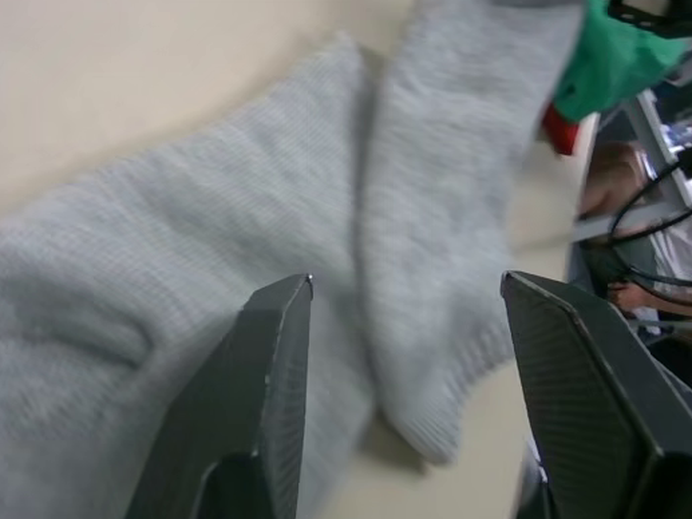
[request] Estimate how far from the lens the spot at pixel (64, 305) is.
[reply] The spot at pixel (64, 305) sits about 8.2 cm away.
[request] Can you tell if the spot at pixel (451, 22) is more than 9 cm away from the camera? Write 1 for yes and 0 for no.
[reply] 1
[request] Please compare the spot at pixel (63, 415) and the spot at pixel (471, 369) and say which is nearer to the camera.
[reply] I'd say the spot at pixel (63, 415).
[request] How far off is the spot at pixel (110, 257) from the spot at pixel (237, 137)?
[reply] Somewhere around 4.3 cm.
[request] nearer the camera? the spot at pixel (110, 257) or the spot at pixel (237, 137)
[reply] The spot at pixel (110, 257), by the look of it.
